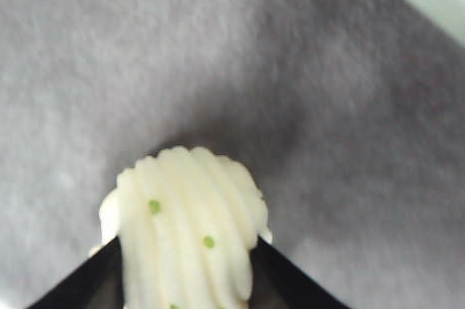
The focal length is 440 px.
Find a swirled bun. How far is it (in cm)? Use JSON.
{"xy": [185, 247], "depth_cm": 10.5}
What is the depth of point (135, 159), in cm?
13.5
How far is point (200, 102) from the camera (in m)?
0.13
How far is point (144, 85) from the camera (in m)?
0.13
